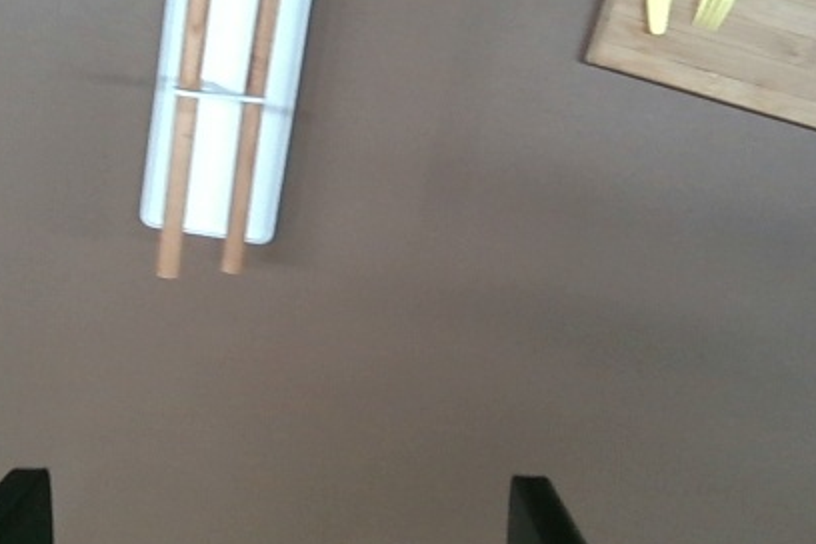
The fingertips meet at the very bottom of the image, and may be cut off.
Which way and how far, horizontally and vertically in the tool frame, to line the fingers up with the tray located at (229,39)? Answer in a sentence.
The gripper should go 6 centimetres to the left and 16 centimetres up.
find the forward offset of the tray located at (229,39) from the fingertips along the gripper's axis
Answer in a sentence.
Along the tool axis, the tray located at (229,39) sits beyond the tool tip by 37 centimetres.
